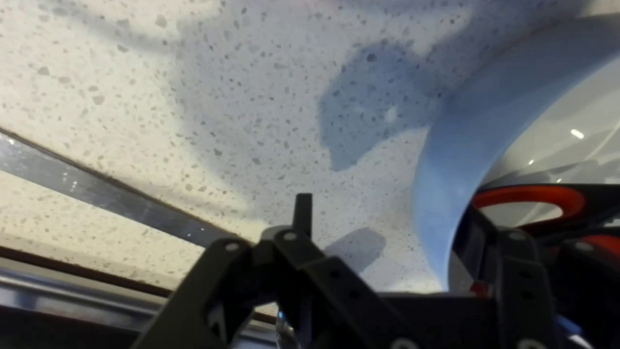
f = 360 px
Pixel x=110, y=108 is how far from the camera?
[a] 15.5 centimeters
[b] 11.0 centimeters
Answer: a
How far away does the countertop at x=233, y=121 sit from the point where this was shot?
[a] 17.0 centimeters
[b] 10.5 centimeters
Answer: a
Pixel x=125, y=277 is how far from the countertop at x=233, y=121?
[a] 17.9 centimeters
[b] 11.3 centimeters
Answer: b
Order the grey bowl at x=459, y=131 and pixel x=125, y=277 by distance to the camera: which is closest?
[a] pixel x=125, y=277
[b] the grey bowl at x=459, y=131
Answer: b
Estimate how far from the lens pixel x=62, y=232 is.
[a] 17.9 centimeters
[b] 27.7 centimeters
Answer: a
